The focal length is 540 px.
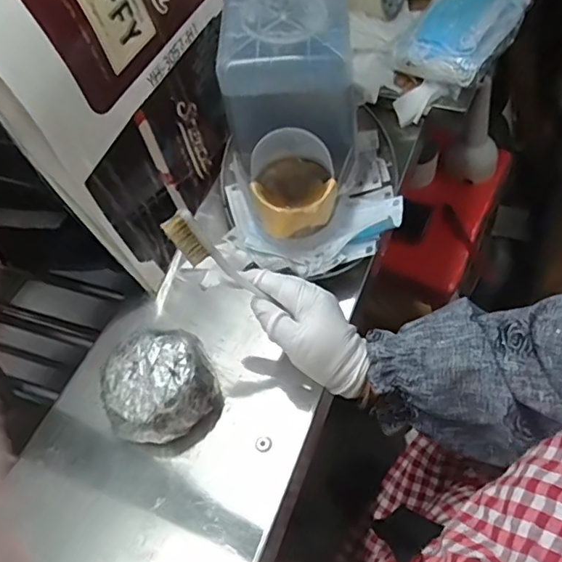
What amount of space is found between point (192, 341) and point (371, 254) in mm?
190

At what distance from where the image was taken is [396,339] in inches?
18.17

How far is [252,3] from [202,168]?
19.1cm

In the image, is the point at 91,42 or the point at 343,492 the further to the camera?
the point at 343,492

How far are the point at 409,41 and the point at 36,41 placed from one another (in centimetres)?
46.2

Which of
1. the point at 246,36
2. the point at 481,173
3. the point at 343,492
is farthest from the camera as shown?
the point at 343,492

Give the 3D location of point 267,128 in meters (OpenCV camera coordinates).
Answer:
(-0.012, -0.161, 0.572)

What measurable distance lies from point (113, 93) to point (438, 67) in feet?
1.30

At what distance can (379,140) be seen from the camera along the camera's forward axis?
663mm

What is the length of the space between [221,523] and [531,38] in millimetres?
1171

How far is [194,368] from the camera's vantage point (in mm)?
484

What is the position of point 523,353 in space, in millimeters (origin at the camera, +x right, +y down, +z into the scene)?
(189, 56, 405)

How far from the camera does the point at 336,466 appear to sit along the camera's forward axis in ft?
3.77

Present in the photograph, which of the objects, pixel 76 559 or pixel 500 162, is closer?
pixel 76 559

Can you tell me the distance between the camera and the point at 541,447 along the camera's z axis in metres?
0.33

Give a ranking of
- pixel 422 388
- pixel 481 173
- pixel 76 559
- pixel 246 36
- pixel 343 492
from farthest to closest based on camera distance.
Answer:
pixel 343 492
pixel 481 173
pixel 76 559
pixel 246 36
pixel 422 388

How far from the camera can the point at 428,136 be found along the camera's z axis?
36.08 inches

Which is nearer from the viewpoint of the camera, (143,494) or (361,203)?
(361,203)

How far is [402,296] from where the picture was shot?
89.3 centimetres

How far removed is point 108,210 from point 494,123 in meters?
0.89

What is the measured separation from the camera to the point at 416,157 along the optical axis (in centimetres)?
90.5

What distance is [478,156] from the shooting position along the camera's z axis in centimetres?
90.2

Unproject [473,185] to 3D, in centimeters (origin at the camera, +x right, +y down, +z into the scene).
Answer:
(33.8, -16.8, 91.5)
